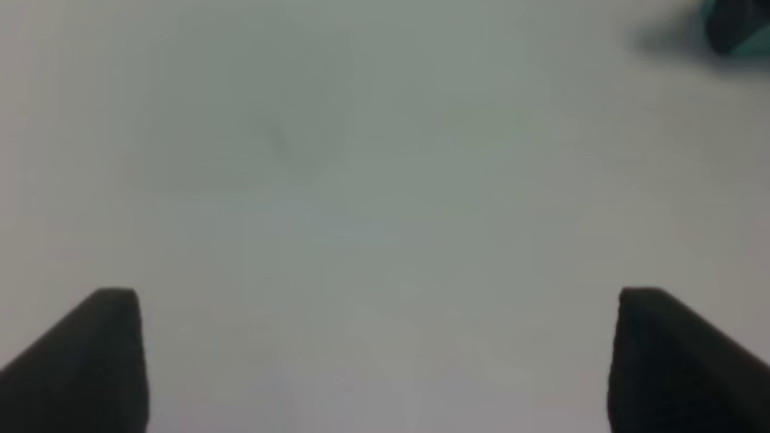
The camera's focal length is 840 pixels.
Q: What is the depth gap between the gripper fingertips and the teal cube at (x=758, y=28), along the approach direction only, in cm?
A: About 31.5 cm.
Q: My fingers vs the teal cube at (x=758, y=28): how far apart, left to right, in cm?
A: 20.2 cm to the right or so.
